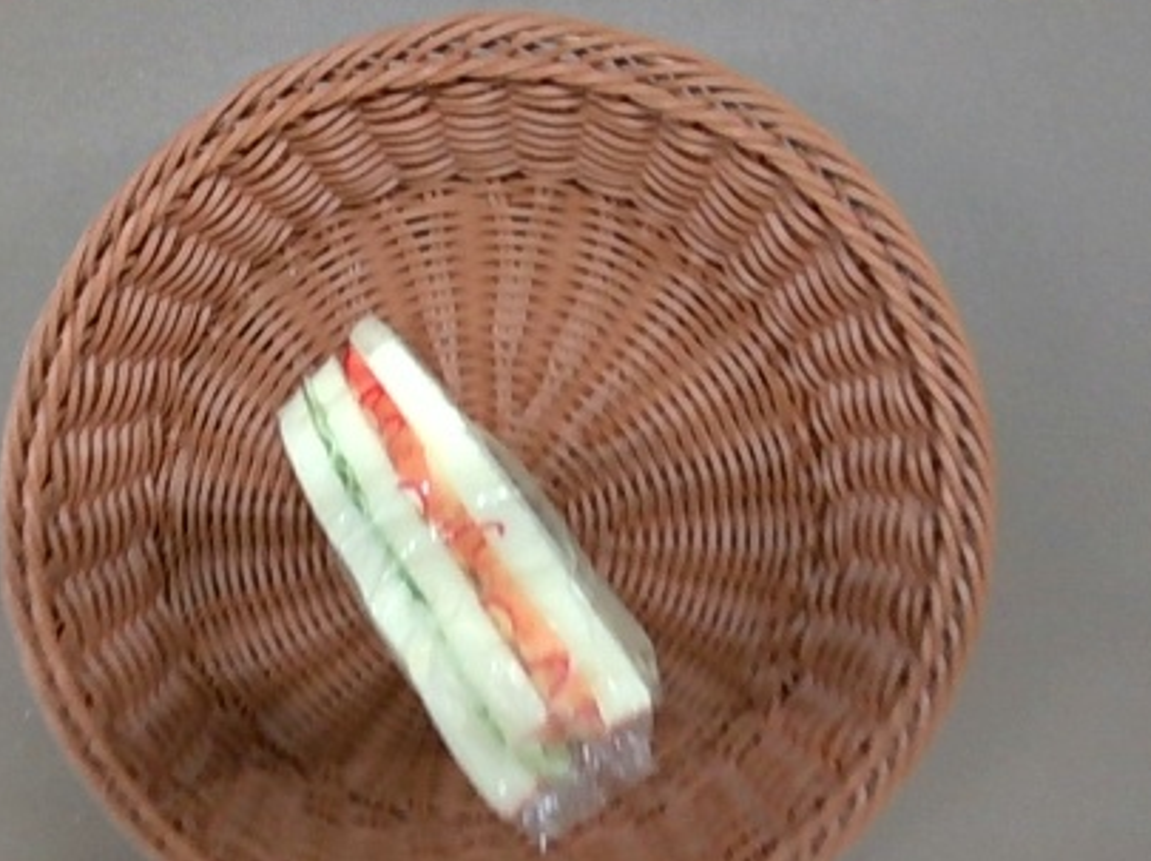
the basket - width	11.5 inches
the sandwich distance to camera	11.2 inches
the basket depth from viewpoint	14.3 inches
